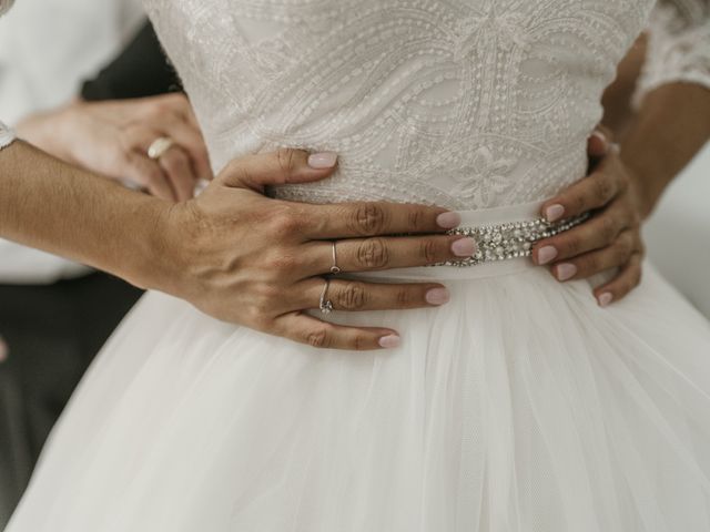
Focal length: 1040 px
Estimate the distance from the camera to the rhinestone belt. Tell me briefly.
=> About 58.1 cm.
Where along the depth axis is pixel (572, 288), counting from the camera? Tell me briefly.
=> Its depth is about 61.0 cm.
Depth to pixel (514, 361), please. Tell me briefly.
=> That's 56.1 cm.
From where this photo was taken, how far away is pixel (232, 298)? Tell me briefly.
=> Estimated at 57.0 cm.
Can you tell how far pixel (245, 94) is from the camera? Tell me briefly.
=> About 55.0 cm.
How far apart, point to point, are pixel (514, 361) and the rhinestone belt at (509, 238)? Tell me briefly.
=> They're about 7.0 cm apart.
